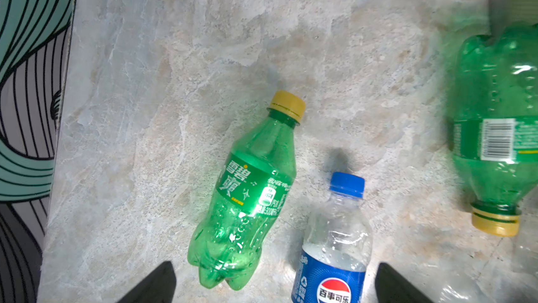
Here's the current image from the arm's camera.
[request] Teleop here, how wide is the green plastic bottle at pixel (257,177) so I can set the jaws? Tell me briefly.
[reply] About 5.6 cm.
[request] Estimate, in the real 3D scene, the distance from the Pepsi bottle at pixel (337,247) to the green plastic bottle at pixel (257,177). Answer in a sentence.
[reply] They're about 8.3 cm apart.
